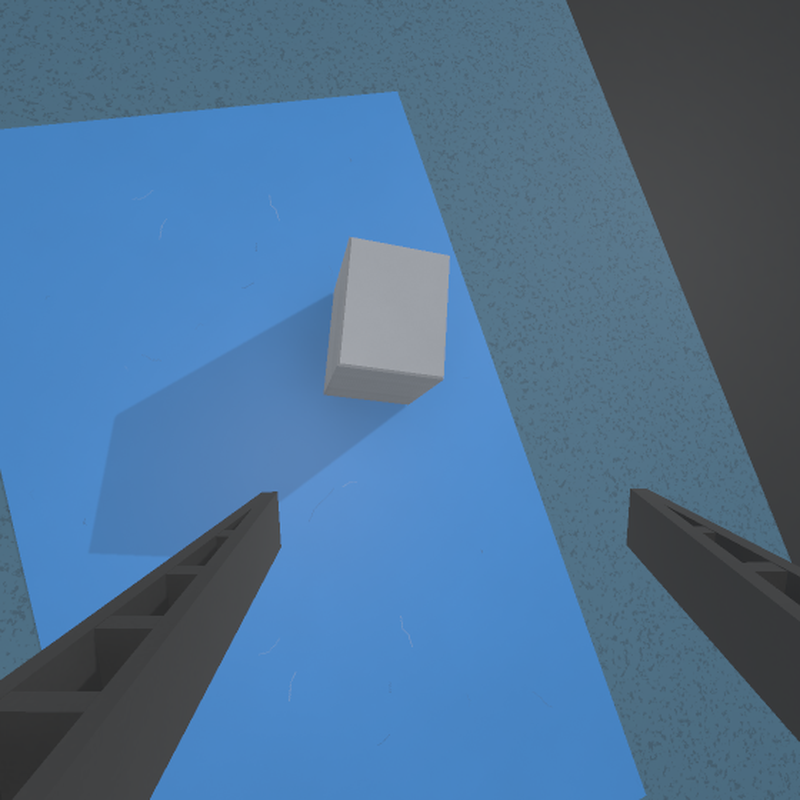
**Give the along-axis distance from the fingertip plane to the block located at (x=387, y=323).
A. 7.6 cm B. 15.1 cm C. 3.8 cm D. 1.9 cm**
A

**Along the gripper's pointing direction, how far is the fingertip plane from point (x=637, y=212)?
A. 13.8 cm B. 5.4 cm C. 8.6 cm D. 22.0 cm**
D

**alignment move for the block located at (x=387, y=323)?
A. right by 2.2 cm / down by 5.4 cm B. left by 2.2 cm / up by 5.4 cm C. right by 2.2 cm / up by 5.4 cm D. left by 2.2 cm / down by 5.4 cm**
B

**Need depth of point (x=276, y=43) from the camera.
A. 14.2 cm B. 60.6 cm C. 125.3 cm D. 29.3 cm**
D

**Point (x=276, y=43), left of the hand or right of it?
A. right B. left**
B

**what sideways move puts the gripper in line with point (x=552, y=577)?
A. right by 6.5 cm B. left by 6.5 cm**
A

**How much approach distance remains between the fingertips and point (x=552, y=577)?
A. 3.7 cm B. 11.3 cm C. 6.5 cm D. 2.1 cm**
B

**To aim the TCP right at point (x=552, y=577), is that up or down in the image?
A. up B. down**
B

